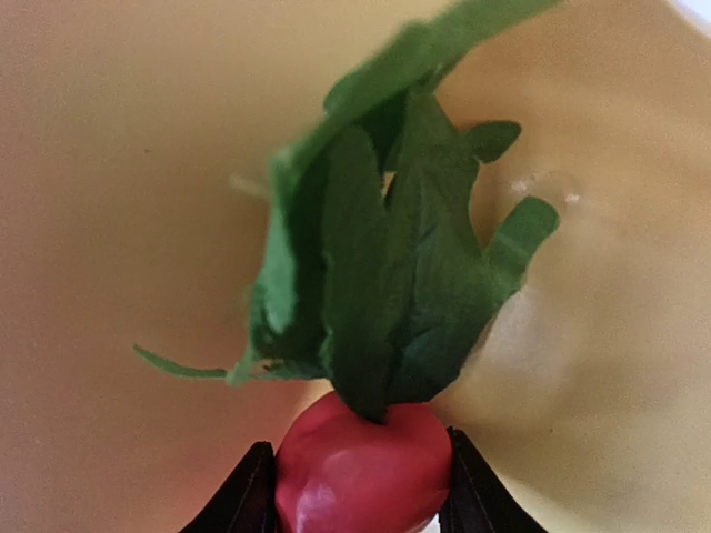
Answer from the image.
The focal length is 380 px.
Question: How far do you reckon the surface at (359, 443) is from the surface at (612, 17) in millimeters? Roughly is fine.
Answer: 130

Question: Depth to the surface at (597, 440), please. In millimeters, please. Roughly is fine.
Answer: 76

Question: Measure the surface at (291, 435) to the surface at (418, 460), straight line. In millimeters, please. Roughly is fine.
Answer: 30

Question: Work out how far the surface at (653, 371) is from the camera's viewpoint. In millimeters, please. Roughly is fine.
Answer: 70

